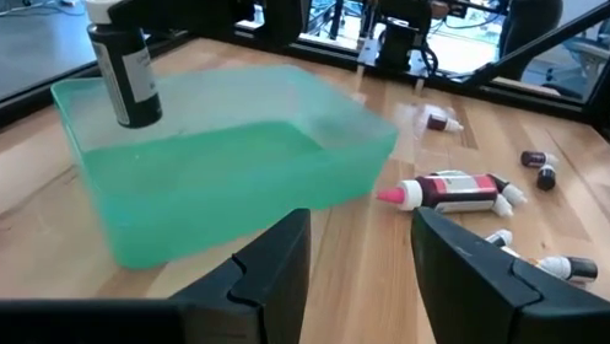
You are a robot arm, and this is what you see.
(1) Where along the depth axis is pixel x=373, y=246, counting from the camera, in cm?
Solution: 32.9 cm
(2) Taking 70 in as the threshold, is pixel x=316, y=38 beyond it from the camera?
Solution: No
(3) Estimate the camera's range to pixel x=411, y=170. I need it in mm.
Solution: 443 mm
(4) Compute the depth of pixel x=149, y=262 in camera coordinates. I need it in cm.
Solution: 28.1 cm
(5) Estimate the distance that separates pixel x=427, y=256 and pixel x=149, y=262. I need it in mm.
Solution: 238 mm
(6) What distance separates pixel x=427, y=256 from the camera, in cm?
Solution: 9.0 cm
